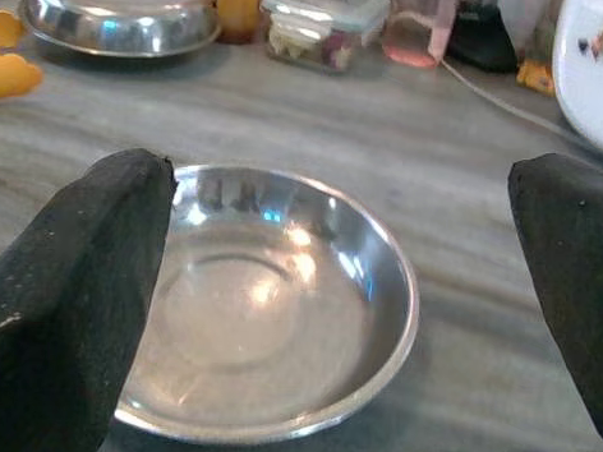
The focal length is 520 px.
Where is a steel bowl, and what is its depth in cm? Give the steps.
Location: (104, 8)
Edges: (21, 8), (213, 8)
Size in pixels = 213 - 21 = 192 px
Physical size ~ 16.7 cm
Distance = focal length * physical size / size in pixels = 520 * 16.7 / 192 = 45.2 cm
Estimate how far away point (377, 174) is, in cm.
37.6
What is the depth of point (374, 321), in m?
0.239
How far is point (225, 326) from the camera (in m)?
0.239
